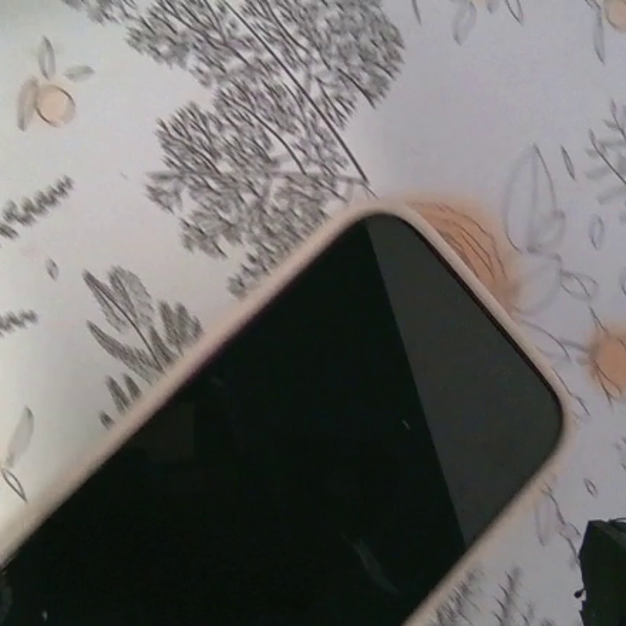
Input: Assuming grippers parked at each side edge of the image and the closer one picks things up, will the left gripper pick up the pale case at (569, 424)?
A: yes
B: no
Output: B
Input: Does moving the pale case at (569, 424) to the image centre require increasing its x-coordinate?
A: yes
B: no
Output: B
